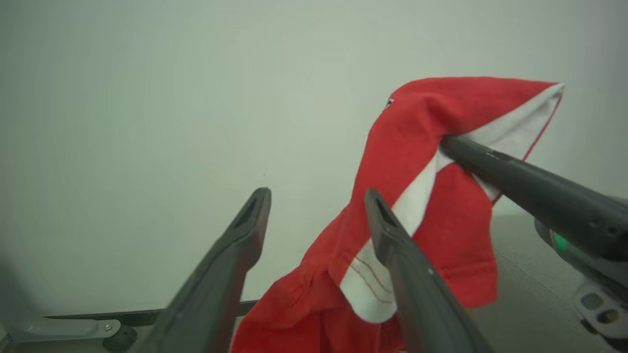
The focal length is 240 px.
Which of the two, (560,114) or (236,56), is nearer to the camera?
(236,56)

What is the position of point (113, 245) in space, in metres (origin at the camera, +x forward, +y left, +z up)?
(0.482, 0.433, -0.123)

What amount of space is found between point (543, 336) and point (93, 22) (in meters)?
0.928

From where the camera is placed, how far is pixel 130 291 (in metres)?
0.535

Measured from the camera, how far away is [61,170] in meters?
0.402

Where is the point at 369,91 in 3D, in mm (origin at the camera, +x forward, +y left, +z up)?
(485, -107, 197)

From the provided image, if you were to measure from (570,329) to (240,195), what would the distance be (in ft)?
2.159

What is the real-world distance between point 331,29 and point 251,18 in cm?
14.1

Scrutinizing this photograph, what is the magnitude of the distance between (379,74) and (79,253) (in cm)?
72.8

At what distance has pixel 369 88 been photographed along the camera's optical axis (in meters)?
0.481

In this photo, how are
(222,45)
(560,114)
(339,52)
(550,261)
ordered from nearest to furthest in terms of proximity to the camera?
1. (222,45)
2. (339,52)
3. (550,261)
4. (560,114)

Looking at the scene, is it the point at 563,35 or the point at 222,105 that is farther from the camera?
the point at 563,35

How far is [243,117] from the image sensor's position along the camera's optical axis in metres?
0.449

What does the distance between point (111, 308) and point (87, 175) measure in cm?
34.1

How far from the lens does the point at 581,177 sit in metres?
0.766

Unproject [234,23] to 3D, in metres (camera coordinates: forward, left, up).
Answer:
(0.383, 0.137, 0.272)

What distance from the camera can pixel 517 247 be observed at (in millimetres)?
547

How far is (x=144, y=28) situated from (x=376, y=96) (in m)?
0.423

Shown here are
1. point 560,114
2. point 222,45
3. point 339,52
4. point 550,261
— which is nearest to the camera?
point 222,45

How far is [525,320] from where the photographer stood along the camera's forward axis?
0.440 metres

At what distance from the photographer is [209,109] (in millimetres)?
429

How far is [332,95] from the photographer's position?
1.545ft

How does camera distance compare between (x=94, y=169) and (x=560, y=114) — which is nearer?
(x=94, y=169)
